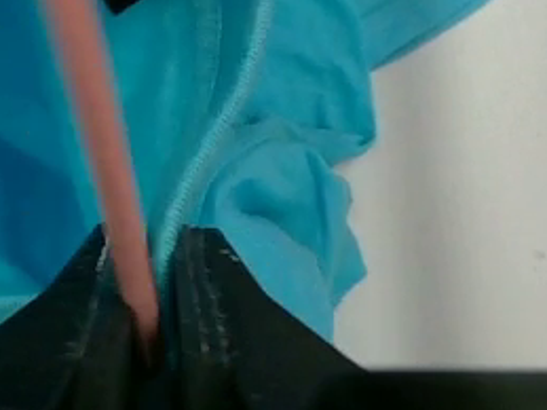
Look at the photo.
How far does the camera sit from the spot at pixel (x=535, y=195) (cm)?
38.9
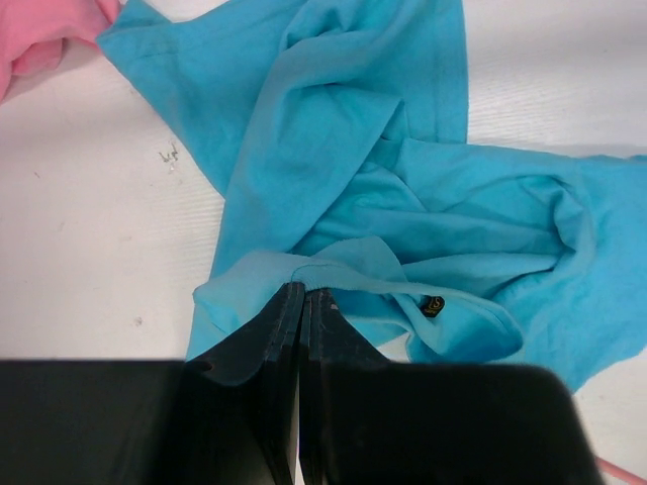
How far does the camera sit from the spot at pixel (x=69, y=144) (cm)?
29.2
